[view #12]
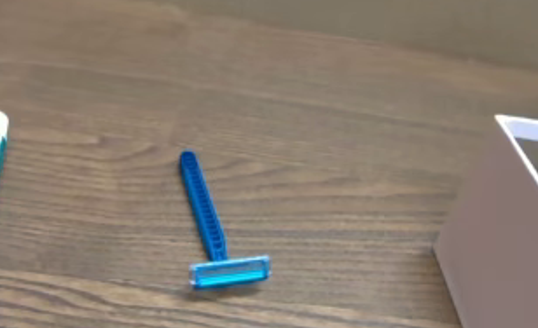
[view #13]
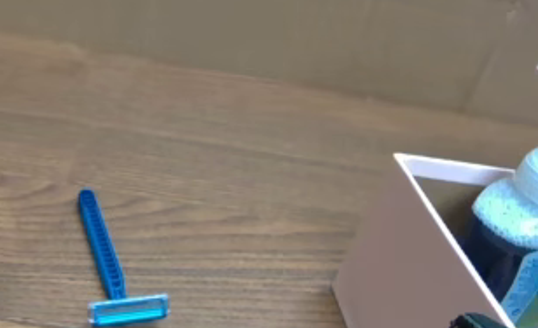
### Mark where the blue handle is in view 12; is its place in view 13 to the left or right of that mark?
left

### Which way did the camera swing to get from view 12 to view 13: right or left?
right

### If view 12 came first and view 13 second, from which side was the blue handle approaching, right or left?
right

